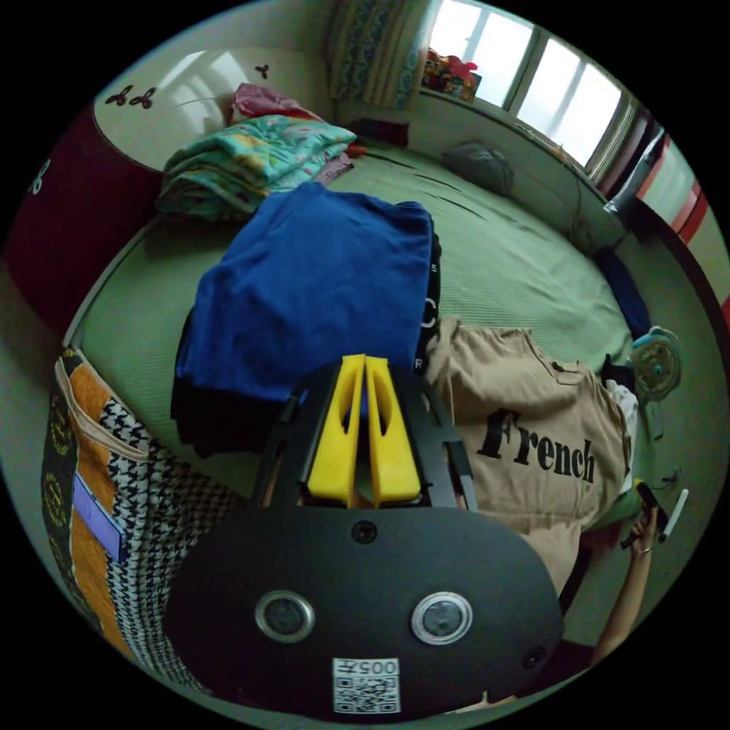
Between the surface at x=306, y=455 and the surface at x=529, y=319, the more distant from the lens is the surface at x=529, y=319.
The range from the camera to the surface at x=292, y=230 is 18.3 cm.
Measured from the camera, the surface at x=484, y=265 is 42.0 cm away.
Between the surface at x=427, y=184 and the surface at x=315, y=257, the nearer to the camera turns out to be the surface at x=315, y=257.
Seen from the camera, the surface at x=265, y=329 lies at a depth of 15.6 cm.
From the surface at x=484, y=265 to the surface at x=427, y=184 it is 48.9 cm.
